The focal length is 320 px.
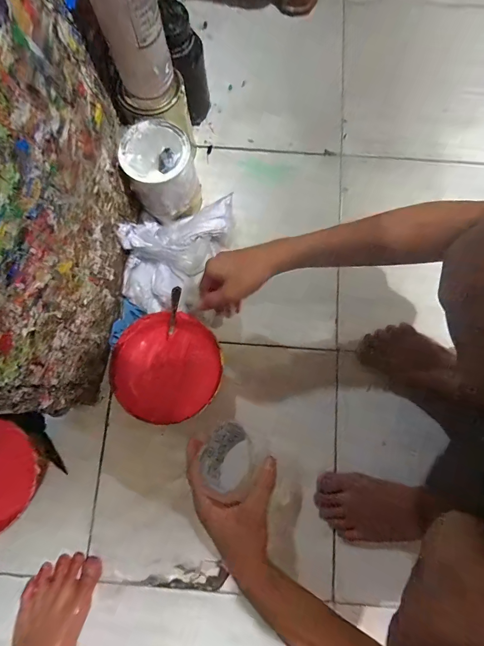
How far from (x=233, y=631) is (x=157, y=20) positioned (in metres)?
0.893

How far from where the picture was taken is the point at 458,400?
501mm

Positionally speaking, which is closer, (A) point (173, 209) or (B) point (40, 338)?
(B) point (40, 338)

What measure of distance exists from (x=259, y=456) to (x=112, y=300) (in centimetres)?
36.2

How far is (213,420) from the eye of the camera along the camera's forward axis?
552 millimetres

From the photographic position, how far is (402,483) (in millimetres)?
513

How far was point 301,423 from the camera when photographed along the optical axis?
56.0cm

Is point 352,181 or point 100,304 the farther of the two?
point 352,181

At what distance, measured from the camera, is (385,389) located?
0.548m

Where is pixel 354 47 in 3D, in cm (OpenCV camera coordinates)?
(27.6, -67.6, 77.7)

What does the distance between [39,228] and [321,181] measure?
526mm

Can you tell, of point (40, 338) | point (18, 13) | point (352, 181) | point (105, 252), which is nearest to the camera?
point (18, 13)

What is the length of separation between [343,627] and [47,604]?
444mm

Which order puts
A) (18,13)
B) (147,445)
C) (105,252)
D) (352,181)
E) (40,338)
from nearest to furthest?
(18,13) → (40,338) → (105,252) → (147,445) → (352,181)

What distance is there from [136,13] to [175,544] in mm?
751

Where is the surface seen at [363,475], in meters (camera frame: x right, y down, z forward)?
(0.202, 0.255, 0.528)

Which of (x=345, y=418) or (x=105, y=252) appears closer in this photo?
(x=105, y=252)

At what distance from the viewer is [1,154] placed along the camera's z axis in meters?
0.266

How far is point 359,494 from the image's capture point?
1.704ft

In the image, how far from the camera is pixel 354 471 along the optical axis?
0.531 metres

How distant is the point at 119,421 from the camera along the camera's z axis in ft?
1.794

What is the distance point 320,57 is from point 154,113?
550 millimetres

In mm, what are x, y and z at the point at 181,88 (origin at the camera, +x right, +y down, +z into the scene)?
(-98, -381, 515)
